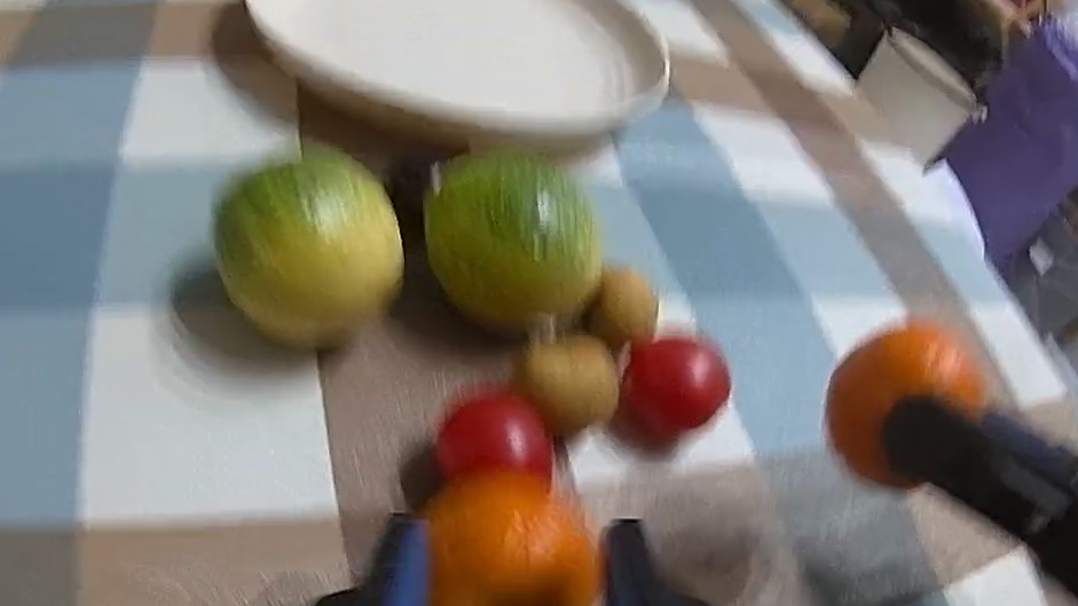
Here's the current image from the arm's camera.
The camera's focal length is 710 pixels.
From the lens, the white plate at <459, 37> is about 31 cm away.
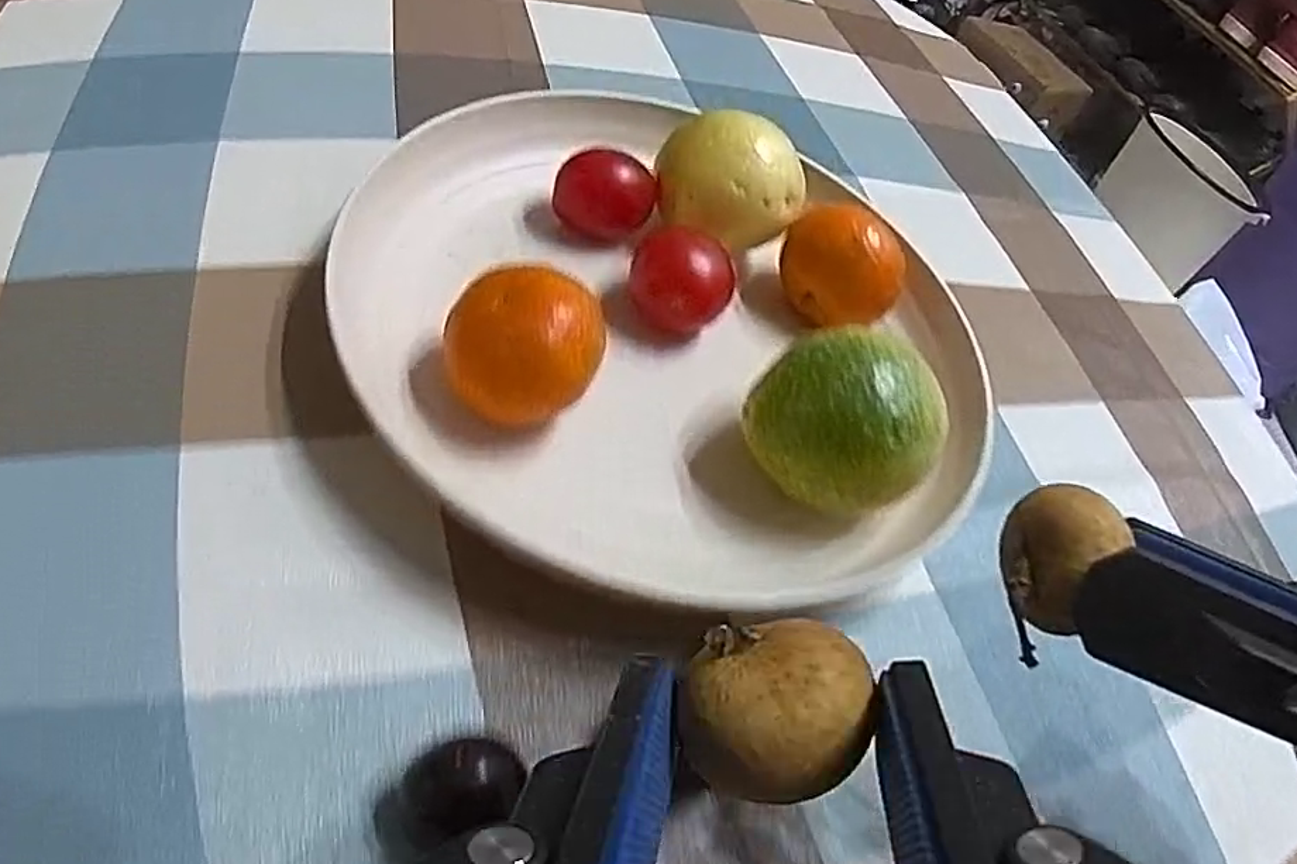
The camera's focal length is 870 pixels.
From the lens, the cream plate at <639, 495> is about 22 cm away.
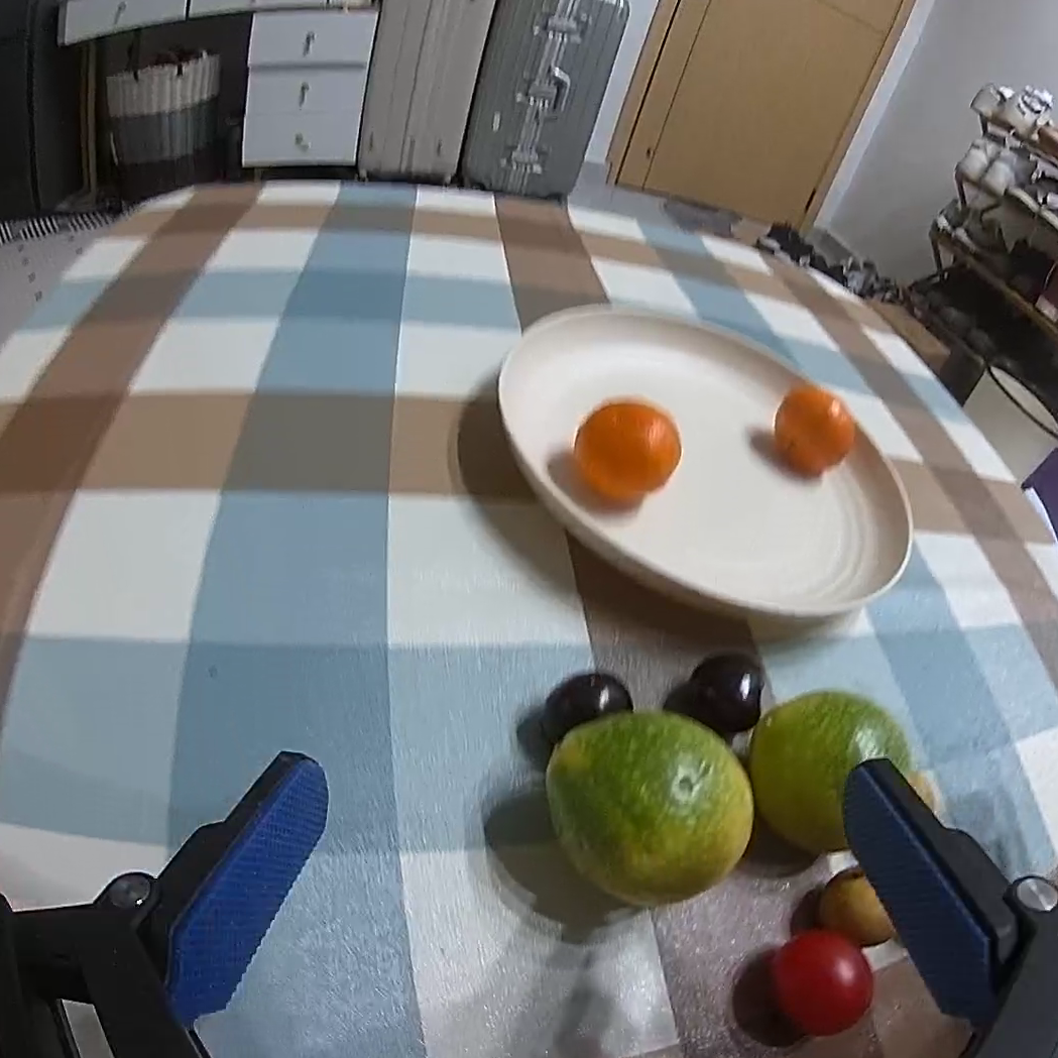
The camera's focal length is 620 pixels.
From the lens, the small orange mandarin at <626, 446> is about 22 cm away.
